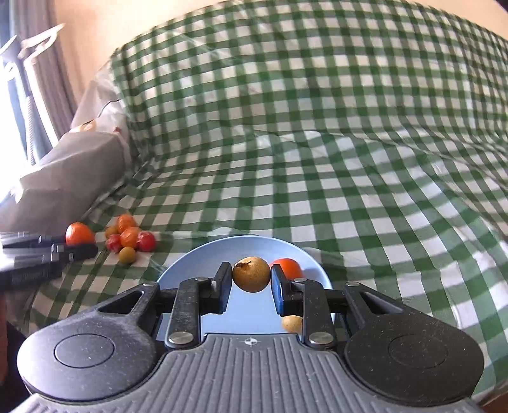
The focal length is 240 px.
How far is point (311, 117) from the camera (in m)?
0.572
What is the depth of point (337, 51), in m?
0.499
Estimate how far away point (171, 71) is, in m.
0.574
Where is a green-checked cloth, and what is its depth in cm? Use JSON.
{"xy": [380, 194], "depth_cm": 37.2}
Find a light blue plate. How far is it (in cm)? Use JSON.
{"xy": [251, 313], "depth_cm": 24.4}
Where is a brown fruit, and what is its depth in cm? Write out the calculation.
Position in the image: (251, 271)
Endpoints: (251, 256), (251, 292)
Size in pixels = 292 - 256 = 36 px
Real size ≈ 2.3 cm
Distance = focal length * real size / size in pixels = 240 * 2.3 / 36 = 15.3 cm
